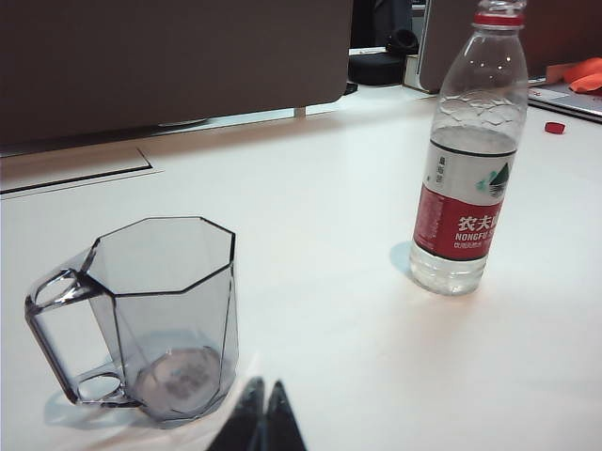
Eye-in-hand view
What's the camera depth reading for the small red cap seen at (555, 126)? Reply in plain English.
Its depth is about 788 mm.
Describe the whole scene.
A clear, faceted mug with a handle and a plastic bottle with a red and white label stand on a white table. Dark panels and some other items are visible in the background. The dark tips of a gripper show at the bottom edge.
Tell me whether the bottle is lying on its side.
No, it's upright.
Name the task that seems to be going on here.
Probably handling drinkware on a table
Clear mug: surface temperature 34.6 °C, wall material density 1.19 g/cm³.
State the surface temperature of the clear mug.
34.6 °C
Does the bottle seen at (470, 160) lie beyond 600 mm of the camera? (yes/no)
No.
